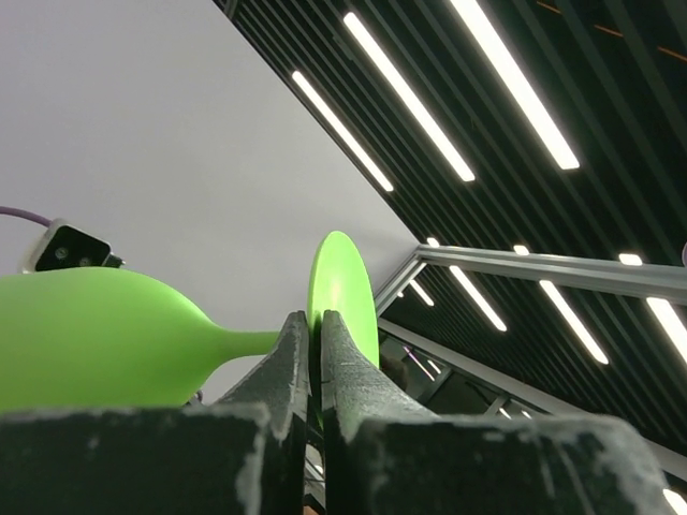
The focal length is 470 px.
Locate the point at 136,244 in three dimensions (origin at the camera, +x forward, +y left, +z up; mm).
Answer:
(824, 375, 24)

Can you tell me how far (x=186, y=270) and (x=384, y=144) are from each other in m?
2.462

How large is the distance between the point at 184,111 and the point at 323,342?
83.0cm

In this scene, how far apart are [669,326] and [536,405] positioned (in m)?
1.831

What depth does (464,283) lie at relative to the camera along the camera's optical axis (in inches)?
150.01

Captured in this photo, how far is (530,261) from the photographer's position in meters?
0.727

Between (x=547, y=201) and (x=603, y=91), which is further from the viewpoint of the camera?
(x=547, y=201)

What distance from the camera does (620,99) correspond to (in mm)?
1643

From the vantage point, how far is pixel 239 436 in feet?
0.107

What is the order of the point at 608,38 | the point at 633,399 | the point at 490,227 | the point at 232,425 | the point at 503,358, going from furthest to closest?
the point at 503,358 > the point at 633,399 > the point at 490,227 > the point at 608,38 > the point at 232,425

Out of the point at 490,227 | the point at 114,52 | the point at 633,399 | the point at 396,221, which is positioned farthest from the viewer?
the point at 633,399

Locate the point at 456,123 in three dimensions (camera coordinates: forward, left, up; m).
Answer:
(2.423, -0.583, 0.692)

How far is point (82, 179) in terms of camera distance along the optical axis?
2.571 ft

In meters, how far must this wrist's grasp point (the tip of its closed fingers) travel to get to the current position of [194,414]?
0.116

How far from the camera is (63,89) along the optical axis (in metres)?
0.764

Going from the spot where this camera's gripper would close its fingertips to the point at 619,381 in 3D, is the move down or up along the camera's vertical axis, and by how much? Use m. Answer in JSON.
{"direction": "down", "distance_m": 0.818}

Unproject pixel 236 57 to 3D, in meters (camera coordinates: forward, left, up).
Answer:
(0.859, 0.201, 0.375)

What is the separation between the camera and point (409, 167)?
10.241 feet

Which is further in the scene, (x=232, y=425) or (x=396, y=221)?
(x=396, y=221)

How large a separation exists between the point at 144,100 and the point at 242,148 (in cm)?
18.9

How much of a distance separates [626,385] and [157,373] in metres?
3.669

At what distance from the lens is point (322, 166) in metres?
0.936

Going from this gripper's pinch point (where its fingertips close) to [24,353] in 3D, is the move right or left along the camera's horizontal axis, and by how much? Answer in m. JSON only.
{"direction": "left", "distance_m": 0.091}

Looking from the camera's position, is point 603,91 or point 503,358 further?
point 503,358

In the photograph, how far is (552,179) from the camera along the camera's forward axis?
221.1cm

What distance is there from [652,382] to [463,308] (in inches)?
61.04

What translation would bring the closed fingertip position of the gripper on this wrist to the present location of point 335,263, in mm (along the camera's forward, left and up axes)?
(14, -5, 17)
